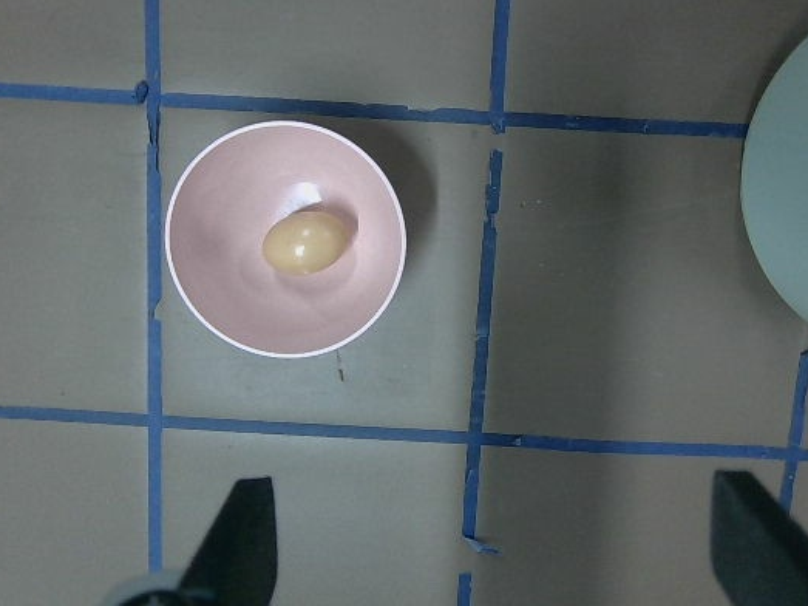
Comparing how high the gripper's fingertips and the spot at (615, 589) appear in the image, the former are higher.
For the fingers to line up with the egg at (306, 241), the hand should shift 10 cm to the left.
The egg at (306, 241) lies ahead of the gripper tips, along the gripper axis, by 31 cm.
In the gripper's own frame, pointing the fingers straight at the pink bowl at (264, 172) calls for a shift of 13 cm to the left and 6 cm up.
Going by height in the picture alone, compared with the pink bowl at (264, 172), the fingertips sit lower.
